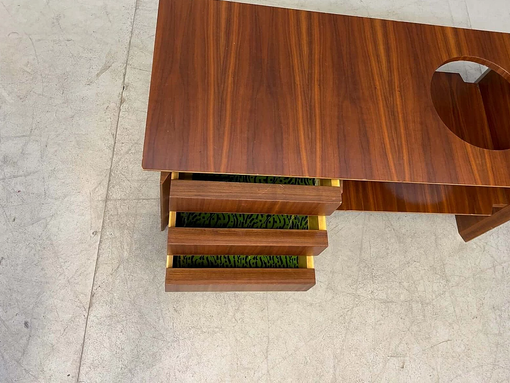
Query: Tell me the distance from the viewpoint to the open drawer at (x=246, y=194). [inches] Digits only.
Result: 73.4
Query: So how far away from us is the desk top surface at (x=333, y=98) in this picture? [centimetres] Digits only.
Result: 199.1
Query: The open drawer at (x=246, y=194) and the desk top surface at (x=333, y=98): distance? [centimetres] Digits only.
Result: 40.2
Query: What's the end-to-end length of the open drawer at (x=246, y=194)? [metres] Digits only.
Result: 0.523
